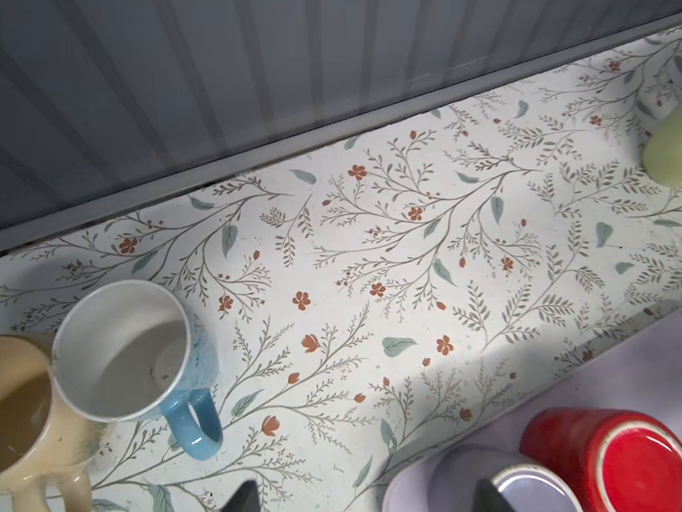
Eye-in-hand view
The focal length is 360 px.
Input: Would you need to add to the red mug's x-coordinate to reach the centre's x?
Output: no
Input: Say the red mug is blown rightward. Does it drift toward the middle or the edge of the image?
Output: the edge
